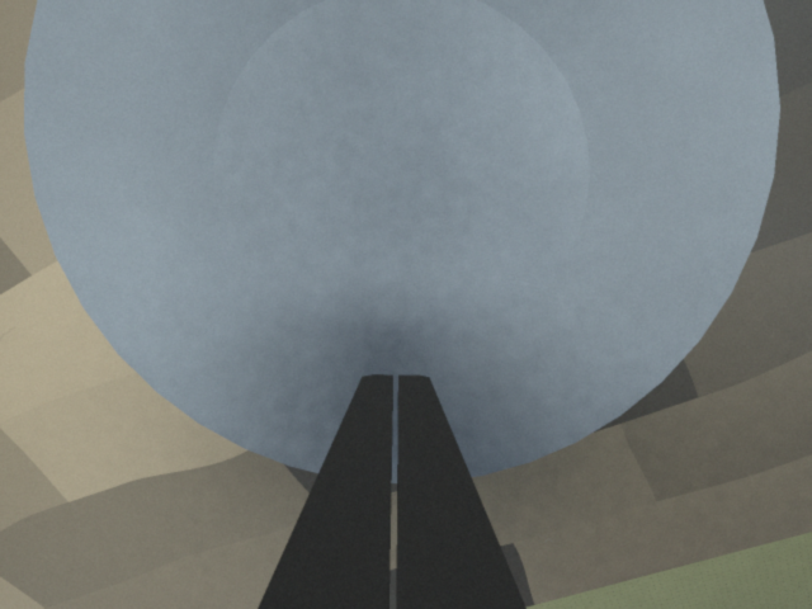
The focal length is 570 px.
Please give the three-axis offset from the jaws to the plate seen at (402, 202). (Unit: inches)
Answer:
right 0.1 / up 0.6 / forward 2.6
Relative to where the hand is now, is the spot at pixel (183, 461) left or right?
Answer:
left
What distance along the pointing axis separates the jaws from the spot at pixel (670, 98)? (Unit: inches) Leave out the unit.
Answer:
2.2
Shift the hand to face the spot at pixel (444, 387): how much over and up or down? (Unit: inches)
Answer:
right 0.6 / down 1.8
